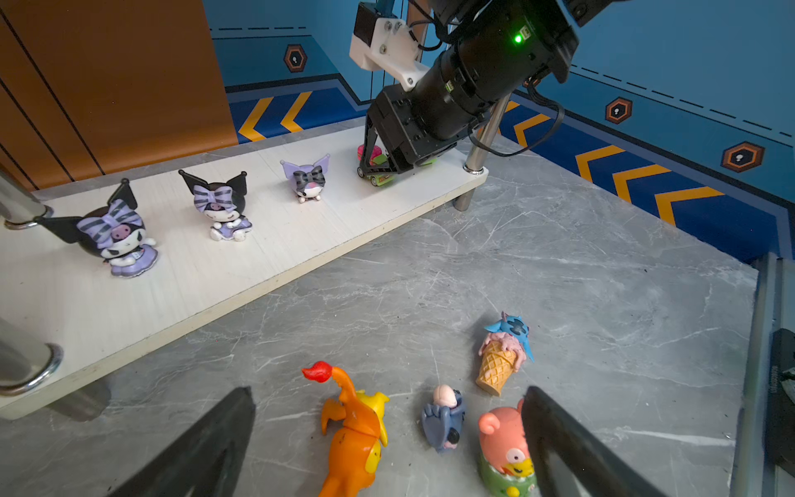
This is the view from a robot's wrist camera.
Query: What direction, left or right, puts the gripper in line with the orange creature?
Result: Left
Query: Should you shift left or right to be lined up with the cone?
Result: Right
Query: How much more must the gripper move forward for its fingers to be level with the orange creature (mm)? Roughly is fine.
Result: 49 mm
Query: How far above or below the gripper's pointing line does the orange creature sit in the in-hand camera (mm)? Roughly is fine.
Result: 117 mm down
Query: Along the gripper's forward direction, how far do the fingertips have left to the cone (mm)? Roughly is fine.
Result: 122 mm
